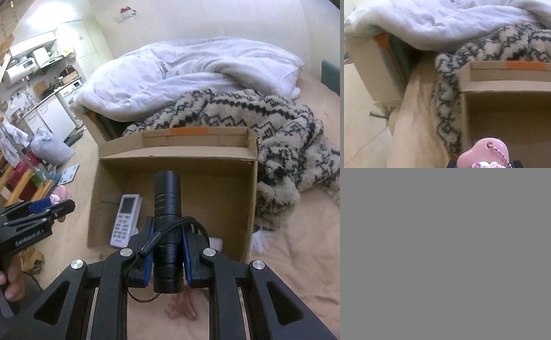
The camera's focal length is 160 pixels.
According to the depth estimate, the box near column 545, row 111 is 27.9 cm from the camera.
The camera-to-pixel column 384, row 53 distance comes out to 53.8 cm.
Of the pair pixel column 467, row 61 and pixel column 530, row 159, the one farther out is pixel column 467, row 61.
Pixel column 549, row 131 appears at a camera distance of 26.4 cm.
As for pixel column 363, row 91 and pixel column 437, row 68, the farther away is pixel column 363, row 91.
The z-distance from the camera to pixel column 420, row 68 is 59.1 cm.
